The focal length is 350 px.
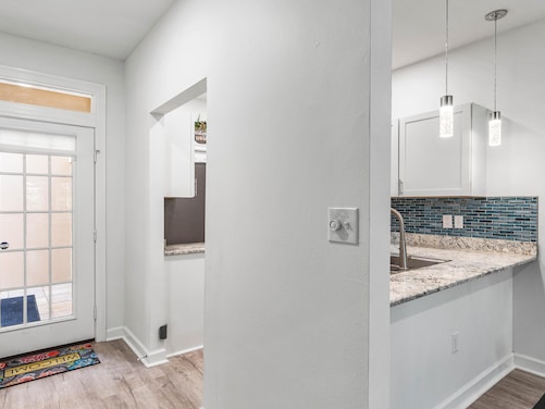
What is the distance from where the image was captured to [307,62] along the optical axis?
136cm

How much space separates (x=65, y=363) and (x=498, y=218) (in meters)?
3.64

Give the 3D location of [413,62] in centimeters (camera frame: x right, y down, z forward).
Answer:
(134, -135, 346)

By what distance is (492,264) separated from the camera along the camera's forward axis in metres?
2.35

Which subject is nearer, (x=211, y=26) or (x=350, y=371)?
(x=350, y=371)

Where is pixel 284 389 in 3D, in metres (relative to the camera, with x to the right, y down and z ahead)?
(0.05, 0.78, 1.46)

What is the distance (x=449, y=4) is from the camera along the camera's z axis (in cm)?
249

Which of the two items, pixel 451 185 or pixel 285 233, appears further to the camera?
pixel 451 185

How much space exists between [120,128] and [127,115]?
0.15 meters

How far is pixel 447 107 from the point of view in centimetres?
223

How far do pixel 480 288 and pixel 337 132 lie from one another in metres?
1.83

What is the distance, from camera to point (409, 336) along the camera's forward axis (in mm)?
1761

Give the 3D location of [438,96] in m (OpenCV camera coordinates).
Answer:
(1.49, -0.98, 3.28)

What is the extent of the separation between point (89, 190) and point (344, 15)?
8.84 ft

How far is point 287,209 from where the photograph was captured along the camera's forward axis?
4.80 feet

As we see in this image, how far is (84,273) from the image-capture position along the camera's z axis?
119 inches

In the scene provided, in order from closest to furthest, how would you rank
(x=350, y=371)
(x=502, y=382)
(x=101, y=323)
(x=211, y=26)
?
1. (x=350, y=371)
2. (x=211, y=26)
3. (x=502, y=382)
4. (x=101, y=323)

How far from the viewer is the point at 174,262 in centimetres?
288

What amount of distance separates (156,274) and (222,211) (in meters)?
1.19

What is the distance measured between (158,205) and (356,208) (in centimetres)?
197

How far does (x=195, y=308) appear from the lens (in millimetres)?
2979

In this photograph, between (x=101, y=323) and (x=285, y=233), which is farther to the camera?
(x=101, y=323)

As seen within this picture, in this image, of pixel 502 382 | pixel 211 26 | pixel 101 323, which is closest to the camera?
pixel 211 26
